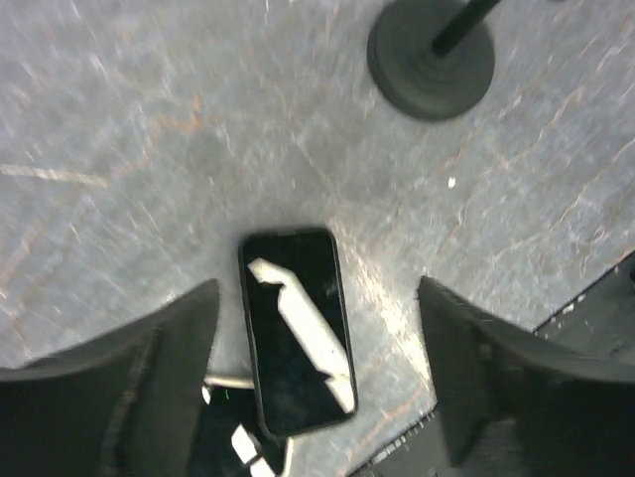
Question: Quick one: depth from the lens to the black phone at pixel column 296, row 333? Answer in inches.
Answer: 11.4 in

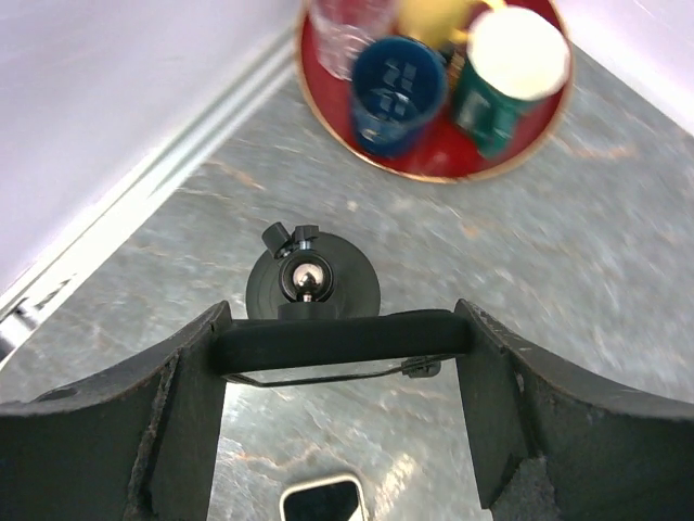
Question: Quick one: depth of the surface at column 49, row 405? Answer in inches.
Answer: 2.7 in

